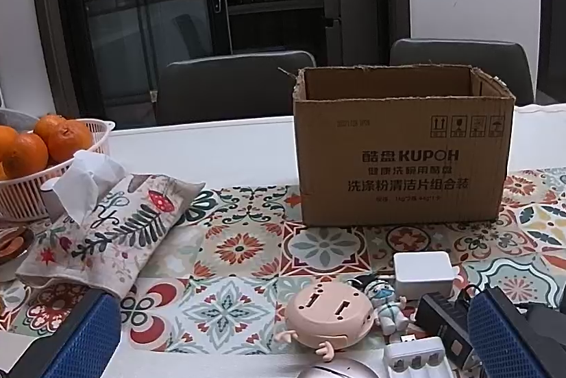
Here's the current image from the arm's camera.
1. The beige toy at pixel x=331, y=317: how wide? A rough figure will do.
Approx. 65 mm.
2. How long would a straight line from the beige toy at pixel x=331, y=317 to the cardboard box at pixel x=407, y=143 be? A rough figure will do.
Approx. 192 mm.
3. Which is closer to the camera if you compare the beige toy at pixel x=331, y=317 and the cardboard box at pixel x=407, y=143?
The beige toy.
